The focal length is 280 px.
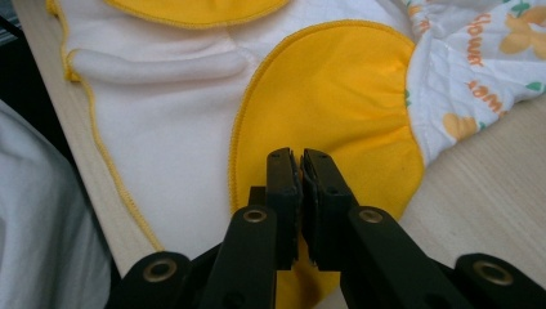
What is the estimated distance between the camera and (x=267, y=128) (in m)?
0.109

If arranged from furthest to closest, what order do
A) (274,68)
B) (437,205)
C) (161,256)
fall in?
(437,205), (274,68), (161,256)

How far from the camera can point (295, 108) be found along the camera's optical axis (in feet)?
0.383

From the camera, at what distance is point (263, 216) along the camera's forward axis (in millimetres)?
68

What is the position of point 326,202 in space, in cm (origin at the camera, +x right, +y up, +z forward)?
(1.4, -1.3, 7.2)

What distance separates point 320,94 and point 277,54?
0.081ft

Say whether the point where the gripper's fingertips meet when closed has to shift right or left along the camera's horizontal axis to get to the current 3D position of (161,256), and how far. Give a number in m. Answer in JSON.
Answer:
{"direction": "left", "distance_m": 0.032}

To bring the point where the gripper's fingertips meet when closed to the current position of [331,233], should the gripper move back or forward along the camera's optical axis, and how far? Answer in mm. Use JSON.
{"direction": "back", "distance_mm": 38}

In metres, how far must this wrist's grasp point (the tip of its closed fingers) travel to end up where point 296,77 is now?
0.041

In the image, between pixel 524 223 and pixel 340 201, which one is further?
pixel 524 223

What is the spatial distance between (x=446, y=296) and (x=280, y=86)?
9.2cm

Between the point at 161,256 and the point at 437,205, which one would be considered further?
the point at 437,205

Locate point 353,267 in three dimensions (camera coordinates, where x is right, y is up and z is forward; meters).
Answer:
(0.020, -0.028, 0.068)

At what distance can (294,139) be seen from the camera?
111mm

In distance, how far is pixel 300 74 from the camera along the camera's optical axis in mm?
122

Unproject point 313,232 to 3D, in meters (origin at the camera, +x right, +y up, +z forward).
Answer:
(0.011, -0.021, 0.077)

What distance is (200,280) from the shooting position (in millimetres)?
61

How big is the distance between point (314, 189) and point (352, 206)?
0.036ft

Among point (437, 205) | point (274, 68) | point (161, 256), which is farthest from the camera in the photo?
point (437, 205)

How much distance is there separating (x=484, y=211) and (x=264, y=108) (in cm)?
11.9

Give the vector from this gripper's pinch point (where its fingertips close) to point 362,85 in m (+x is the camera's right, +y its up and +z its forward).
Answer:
(0.032, 0.038, 0.014)

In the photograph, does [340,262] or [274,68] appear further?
[274,68]

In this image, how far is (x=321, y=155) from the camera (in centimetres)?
9.4

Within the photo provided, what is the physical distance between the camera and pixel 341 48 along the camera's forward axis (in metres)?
0.128

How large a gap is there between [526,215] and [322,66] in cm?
12.2

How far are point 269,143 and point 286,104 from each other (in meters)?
0.020

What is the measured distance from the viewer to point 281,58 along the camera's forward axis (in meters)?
0.117
